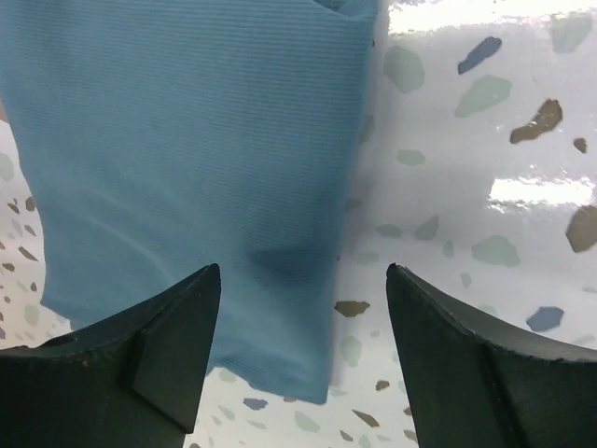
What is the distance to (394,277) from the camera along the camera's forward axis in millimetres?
135

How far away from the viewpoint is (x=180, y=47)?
0.467ft

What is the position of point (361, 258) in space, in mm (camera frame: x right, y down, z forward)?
(27, 14, 182)

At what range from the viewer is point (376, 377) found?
0.21 metres

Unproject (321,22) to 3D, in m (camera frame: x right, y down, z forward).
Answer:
(0.005, -0.070, 0.122)

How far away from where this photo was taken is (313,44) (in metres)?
0.12

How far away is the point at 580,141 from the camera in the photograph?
0.13m

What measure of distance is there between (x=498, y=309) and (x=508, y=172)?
6.5cm

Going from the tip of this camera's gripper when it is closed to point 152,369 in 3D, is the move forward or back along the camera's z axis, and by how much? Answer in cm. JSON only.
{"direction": "back", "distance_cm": 6.6}

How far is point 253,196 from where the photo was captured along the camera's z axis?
157 millimetres

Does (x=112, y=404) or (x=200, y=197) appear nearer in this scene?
(x=112, y=404)

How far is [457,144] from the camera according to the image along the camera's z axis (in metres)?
0.15

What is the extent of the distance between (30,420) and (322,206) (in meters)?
0.12

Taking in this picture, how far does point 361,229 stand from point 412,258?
28 millimetres

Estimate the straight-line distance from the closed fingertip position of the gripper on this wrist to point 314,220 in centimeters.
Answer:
2.3

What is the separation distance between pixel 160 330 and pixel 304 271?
0.09 m

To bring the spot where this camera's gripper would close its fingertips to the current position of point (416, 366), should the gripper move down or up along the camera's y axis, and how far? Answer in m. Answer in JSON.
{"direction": "down", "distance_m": 0.022}

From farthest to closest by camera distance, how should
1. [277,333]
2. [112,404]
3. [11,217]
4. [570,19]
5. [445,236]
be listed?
1. [11,217]
2. [277,333]
3. [445,236]
4. [570,19]
5. [112,404]

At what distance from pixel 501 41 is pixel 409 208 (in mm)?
71

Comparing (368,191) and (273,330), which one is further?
(273,330)

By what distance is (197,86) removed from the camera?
0.15 m

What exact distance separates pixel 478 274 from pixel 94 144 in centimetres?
19.4

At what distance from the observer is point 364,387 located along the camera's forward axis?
0.709 ft

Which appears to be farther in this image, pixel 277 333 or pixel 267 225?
pixel 277 333

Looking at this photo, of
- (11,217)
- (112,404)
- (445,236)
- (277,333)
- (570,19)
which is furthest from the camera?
(11,217)

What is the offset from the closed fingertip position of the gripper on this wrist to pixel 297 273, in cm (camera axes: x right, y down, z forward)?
(-0.3, 0.3, 2.1)

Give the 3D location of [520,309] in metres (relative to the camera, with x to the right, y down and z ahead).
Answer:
(0.098, 0.036, 0.166)
